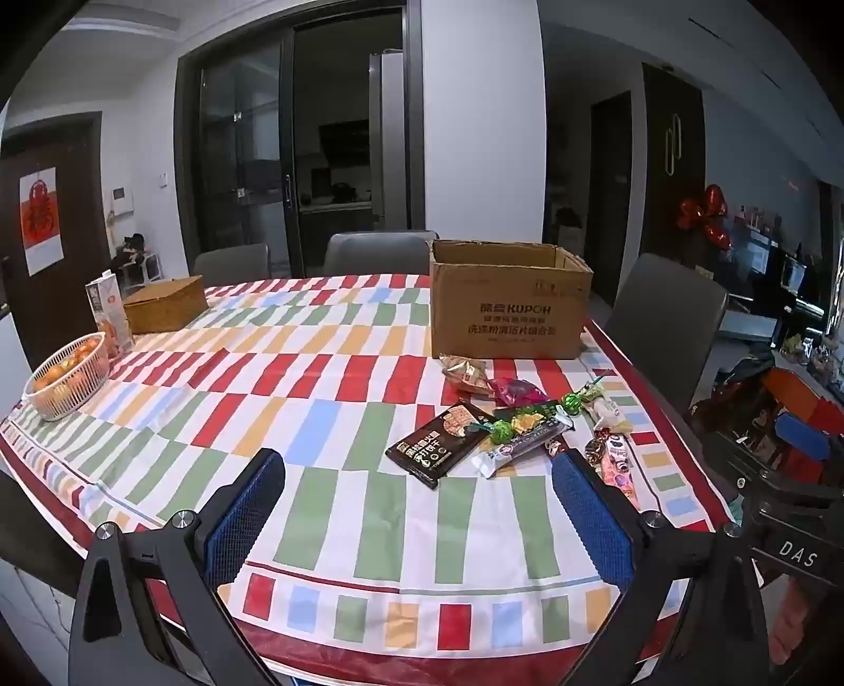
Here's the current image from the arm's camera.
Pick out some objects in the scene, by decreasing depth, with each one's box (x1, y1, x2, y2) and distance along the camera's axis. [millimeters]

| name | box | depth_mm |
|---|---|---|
| gray chair | [324, 231, 438, 276] | 966 |
| gray chair | [193, 243, 270, 287] | 944 |
| gray chair | [606, 254, 727, 414] | 689 |
| cardboard box | [124, 275, 208, 335] | 594 |
| cardboard box | [430, 240, 592, 359] | 431 |
| brown snack bag | [439, 355, 494, 397] | 397 |
| green wrapped candy | [579, 384, 603, 404] | 382 |
| pink snack package | [488, 378, 551, 407] | 365 |
| green wrapped candy | [562, 393, 581, 416] | 360 |
| green wrapped candy | [491, 420, 514, 445] | 324 |
| black snack package | [385, 402, 494, 490] | 306 |
| pink snack package | [601, 449, 640, 510] | 269 |

